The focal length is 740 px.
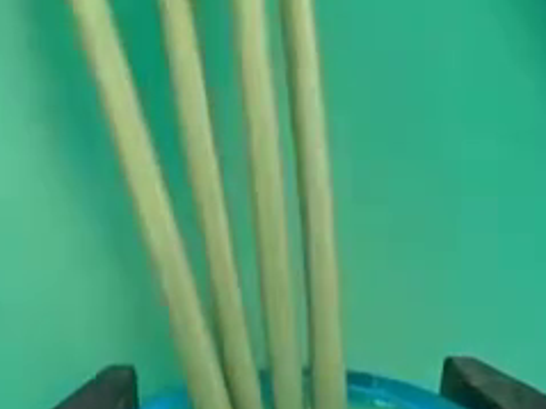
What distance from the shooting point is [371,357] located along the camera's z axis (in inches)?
6.73

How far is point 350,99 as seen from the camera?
189 mm

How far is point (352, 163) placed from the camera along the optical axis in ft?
0.604

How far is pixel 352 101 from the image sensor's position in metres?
0.189
